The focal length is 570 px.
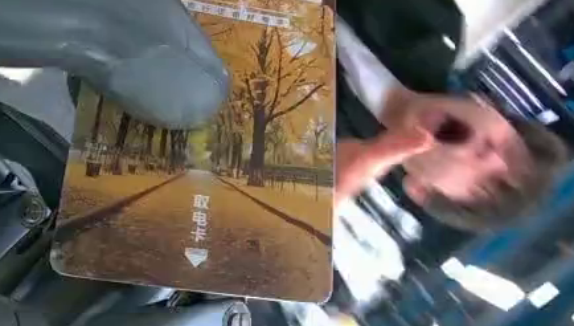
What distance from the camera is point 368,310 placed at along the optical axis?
213.5 cm

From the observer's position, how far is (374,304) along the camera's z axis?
213.3 centimetres

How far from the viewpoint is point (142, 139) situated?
11.2 cm

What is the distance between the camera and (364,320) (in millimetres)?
2149
